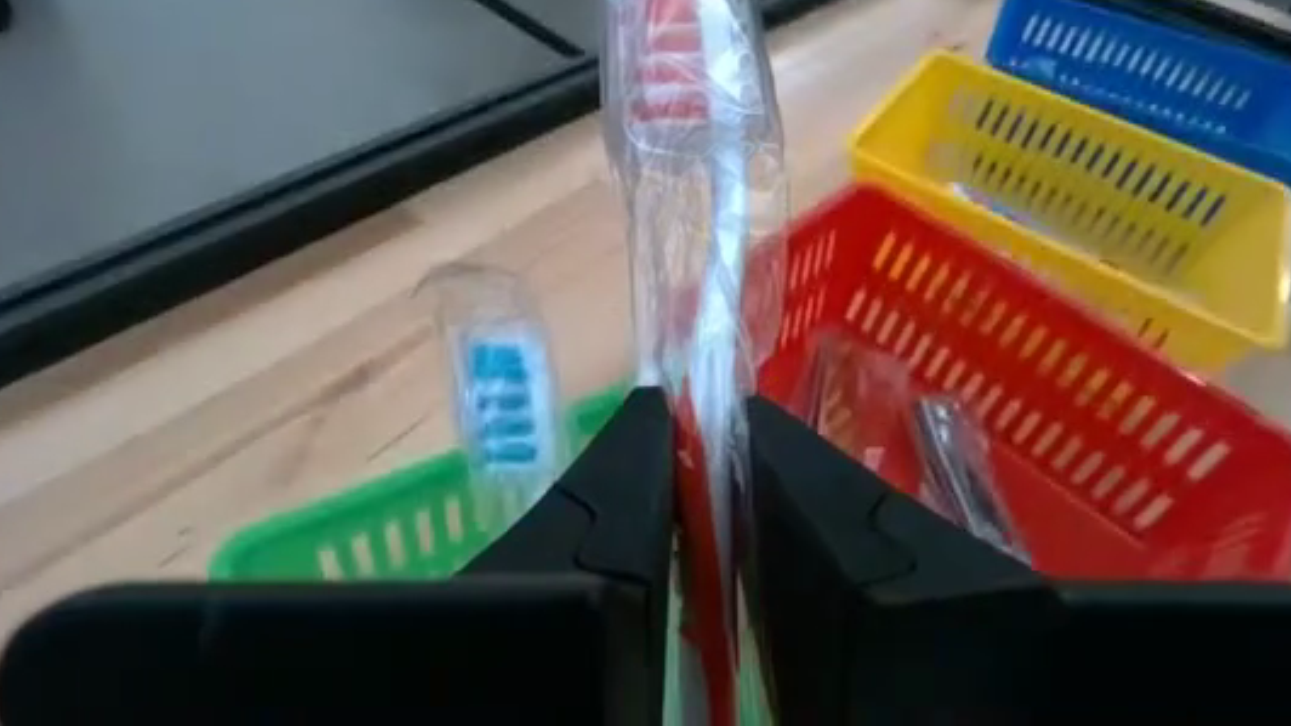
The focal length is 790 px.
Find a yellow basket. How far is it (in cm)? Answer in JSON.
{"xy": [1144, 224], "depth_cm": 33.8}
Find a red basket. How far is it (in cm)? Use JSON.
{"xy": [1161, 486], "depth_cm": 23.6}
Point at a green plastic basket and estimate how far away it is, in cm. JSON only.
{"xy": [394, 530], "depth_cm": 17.3}
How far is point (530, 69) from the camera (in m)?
2.039
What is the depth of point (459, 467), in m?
0.164
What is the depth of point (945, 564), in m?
0.061
